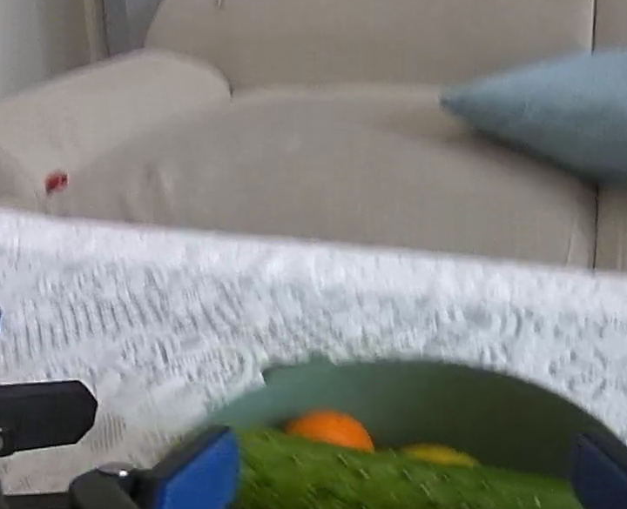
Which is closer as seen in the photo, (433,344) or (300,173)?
(433,344)

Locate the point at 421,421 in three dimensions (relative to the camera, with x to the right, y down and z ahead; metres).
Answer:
(0.049, 0.078, 0.294)

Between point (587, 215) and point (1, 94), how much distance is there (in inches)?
101.27

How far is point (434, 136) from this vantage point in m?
0.833

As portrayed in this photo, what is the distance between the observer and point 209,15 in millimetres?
1379

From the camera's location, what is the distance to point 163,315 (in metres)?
0.521

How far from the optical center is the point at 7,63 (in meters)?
2.531

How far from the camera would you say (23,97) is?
1091 mm

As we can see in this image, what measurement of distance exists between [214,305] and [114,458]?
18.2 centimetres

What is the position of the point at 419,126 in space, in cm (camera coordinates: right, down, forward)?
(14.1, -17.4, 86.7)

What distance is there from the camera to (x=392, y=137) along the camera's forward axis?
83.7 cm

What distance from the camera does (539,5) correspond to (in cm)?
111.8

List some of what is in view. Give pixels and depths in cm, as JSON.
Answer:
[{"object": "bowl", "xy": [418, 388], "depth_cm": 29.4}, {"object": "cucumber", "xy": [407, 492], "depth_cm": 21.2}]

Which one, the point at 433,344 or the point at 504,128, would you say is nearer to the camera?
the point at 433,344

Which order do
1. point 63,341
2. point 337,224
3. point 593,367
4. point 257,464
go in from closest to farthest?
point 257,464, point 593,367, point 63,341, point 337,224

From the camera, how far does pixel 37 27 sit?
2.665 metres

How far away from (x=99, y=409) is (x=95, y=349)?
78 millimetres

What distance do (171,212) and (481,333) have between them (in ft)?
1.374
